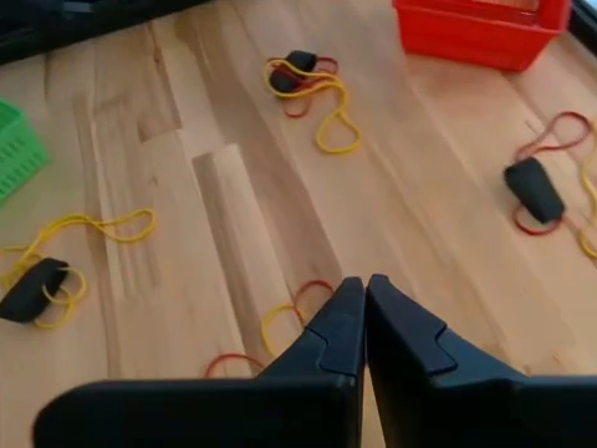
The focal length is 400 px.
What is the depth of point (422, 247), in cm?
32.0
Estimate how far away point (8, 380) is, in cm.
29.2
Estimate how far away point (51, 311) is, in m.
0.31
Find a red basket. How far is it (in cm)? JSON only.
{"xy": [494, 32], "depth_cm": 35.8}
